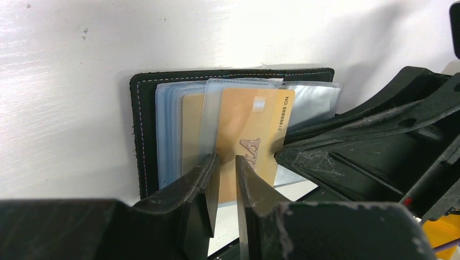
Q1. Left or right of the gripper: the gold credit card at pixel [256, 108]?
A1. right

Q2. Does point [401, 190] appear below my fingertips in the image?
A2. yes

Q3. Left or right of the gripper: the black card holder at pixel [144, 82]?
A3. left

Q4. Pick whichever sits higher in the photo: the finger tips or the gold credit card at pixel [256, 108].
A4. the gold credit card at pixel [256, 108]

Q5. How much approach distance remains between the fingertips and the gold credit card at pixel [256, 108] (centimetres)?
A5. approx. 2.6 centimetres

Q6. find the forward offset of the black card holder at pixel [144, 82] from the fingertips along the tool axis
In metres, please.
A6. approx. 0.014 metres

